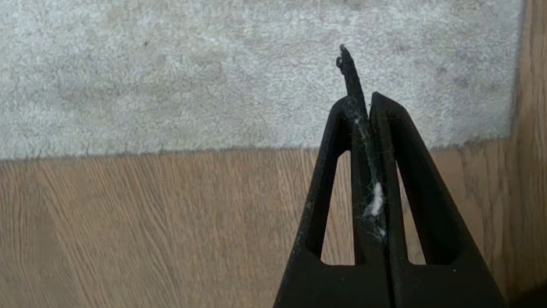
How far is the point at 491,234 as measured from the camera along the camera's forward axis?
525mm

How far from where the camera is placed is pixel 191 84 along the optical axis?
478 mm

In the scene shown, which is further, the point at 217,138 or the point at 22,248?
the point at 22,248

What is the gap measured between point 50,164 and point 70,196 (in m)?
0.041

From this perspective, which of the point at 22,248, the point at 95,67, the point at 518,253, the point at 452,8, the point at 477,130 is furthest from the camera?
the point at 22,248

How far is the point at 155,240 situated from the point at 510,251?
390mm

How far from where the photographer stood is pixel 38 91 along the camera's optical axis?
505mm

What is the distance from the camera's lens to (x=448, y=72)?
426 millimetres

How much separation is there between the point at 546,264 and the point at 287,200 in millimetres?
294

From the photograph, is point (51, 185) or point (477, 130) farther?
point (51, 185)

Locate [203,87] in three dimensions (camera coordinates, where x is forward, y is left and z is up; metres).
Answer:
(0.478, 0.064, 0.062)

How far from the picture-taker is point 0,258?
0.620 m

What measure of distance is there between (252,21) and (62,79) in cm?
19.1

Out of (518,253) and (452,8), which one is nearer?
(452,8)

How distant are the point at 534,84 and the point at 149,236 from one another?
42.9cm

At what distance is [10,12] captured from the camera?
0.471 meters

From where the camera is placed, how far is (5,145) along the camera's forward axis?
540 millimetres

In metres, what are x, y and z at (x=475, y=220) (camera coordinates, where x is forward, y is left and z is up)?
(0.519, -0.213, -0.070)

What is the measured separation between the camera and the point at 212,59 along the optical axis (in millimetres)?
464

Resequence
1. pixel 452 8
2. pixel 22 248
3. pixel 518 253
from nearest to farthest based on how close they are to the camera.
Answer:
pixel 452 8, pixel 518 253, pixel 22 248

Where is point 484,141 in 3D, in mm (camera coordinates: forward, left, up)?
(461, -199, 13)

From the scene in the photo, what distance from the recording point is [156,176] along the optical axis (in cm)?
53.9

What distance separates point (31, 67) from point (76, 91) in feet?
0.149
